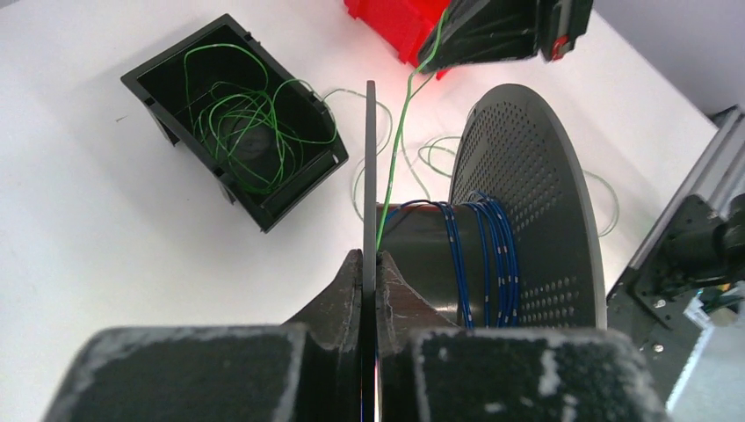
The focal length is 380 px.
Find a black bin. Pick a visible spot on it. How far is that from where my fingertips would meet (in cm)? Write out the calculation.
Where the fingertips would meet: at (370, 257), depth ≈ 14.9 cm
Black bin: at (267, 166), depth ≈ 41.5 cm
Forward = object depth - fingertip depth = 41.5 - 14.9 = 26.6 cm
Right of the fingertips ≈ -11.6 cm
Down from the fingertips ≈ -6.8 cm
Straight-line distance = √(forward² + right² + down²) = √(26.6² + (-11.6)² + (-6.8)²) = 29.8 cm
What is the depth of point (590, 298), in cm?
11.2
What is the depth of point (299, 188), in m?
0.382
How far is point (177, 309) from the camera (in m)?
0.360
